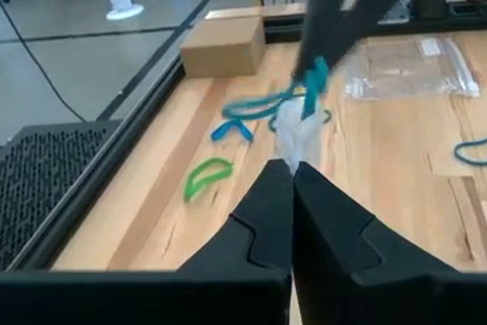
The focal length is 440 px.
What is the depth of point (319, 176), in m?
0.096
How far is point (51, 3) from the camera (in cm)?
423.9
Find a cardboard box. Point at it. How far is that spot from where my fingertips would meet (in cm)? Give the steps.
Where the fingertips would meet: pixel (291, 185), depth: about 11.0 cm
Cardboard box: pixel (224, 47), depth: about 62.2 cm
Forward = object depth - fingertip depth = 62.2 - 11.0 = 51.2 cm
Right of the fingertips: about -4.7 cm
Down from the fingertips: about -10.4 cm
Total distance = sqrt(forward^2 + right^2 + down^2) = sqrt(51.2^2 + (-4.7)^2 + (-10.4)^2) = 52.5 cm
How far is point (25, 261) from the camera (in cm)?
37.5
